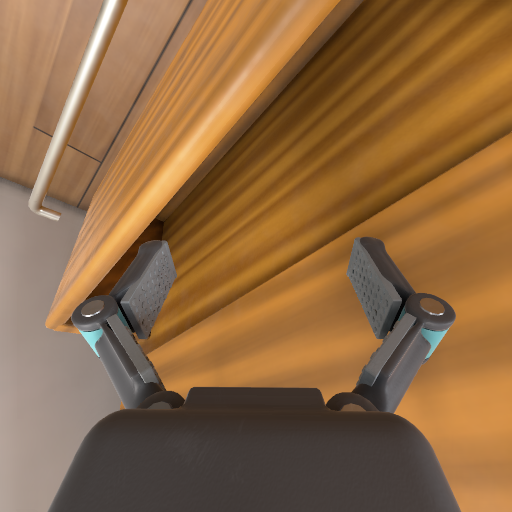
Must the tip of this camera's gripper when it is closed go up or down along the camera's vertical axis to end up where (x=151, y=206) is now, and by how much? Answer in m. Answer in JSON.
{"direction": "up", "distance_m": 0.045}

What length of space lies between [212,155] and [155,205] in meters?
0.342

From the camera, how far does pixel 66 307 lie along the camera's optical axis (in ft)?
1.142

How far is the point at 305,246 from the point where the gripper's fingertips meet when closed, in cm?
15.2

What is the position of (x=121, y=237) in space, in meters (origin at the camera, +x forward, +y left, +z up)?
(0.253, 0.136, 0.019)

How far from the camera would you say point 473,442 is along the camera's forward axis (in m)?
0.129

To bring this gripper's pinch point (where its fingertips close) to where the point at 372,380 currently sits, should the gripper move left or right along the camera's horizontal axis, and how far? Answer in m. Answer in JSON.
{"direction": "right", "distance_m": 0.031}

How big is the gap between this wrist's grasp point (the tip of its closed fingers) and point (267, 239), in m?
0.195

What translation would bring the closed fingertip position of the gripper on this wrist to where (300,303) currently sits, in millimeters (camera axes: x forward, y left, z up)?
(99, -40, -45)

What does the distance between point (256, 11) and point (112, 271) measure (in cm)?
47.3

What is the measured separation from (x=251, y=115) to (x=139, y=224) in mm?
344

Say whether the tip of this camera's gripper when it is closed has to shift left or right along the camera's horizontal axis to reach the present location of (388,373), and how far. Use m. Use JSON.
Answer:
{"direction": "right", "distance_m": 0.035}

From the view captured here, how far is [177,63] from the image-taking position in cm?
33.9

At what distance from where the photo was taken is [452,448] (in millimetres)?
133

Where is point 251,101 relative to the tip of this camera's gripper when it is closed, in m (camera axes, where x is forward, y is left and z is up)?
(0.033, 0.005, 0.105)

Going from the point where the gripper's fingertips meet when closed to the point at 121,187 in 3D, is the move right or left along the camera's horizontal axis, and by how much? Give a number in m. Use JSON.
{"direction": "left", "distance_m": 0.171}

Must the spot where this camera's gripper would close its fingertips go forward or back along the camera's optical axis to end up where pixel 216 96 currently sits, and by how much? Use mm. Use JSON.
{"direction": "forward", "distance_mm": 29}

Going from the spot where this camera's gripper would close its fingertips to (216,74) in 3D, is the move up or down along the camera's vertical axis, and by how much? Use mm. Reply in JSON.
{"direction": "up", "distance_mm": 130}

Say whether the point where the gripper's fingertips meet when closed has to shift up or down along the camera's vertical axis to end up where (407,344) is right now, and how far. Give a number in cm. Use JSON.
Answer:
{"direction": "down", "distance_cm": 2.7}

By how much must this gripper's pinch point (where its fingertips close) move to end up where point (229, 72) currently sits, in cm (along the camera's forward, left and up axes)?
(2.3, 1.9, 11.7)
